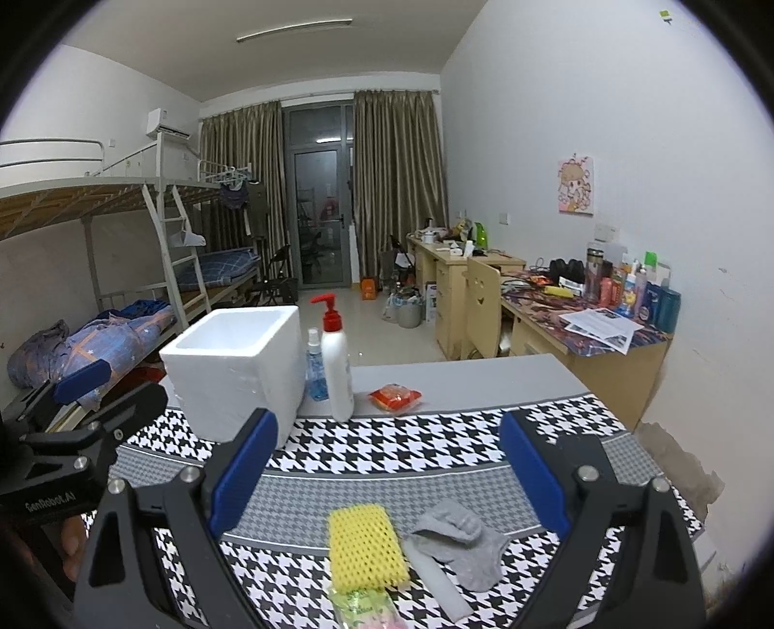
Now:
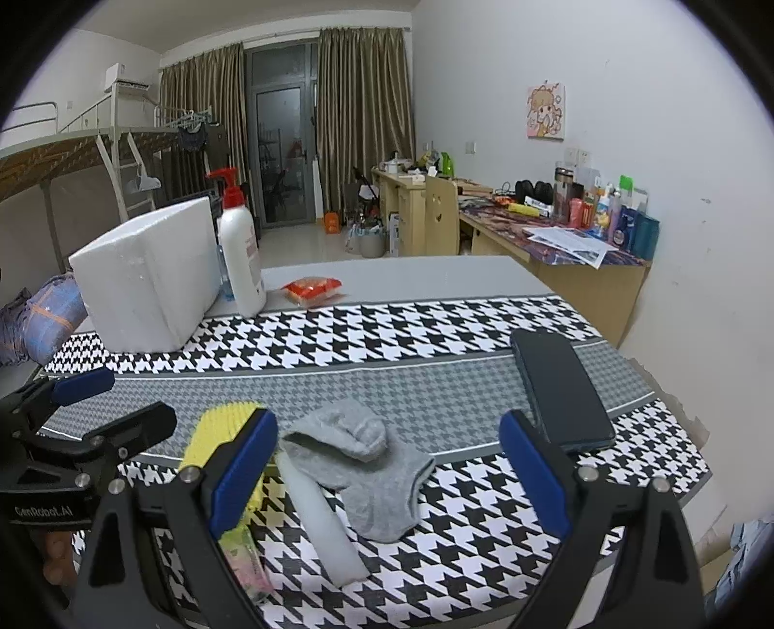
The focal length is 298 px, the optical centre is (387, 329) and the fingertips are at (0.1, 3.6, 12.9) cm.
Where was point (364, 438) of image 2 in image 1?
[466, 528]
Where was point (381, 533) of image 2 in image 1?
[479, 587]
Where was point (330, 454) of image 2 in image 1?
[441, 540]
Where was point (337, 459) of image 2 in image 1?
[446, 542]
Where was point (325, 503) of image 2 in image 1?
[441, 572]
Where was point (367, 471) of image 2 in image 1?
[467, 548]
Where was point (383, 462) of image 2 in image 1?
[477, 542]
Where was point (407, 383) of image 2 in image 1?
[484, 484]
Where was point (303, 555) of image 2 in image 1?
[427, 606]
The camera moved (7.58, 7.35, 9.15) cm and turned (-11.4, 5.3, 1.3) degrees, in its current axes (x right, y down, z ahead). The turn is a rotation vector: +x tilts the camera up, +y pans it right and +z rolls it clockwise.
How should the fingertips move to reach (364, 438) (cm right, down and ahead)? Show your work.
In image 1: (466, 528)
Lens distortion: too large to triangulate
Estimated depth ≈ 19.4 cm
Right of the camera ≈ -1.5 cm
Down from the camera ≈ 7.4 cm
Offset = (right, down, depth) - fingertips = (-1.5, 7.4, 19.4) - (0.1, 3.6, 12.9) = (-1.6, 3.8, 6.5) cm
Between the fingers? no
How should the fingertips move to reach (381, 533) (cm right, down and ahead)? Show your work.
In image 1: (479, 587)
Lens distortion: too large to triangulate
Estimated depth ≈ 15.1 cm
Right of the camera ≈ -0.3 cm
Down from the camera ≈ 12.5 cm
Offset = (right, down, depth) - fingertips = (-0.3, 12.5, 15.1) - (0.1, 3.6, 12.9) = (-0.4, 8.9, 2.2) cm
Between the fingers? no
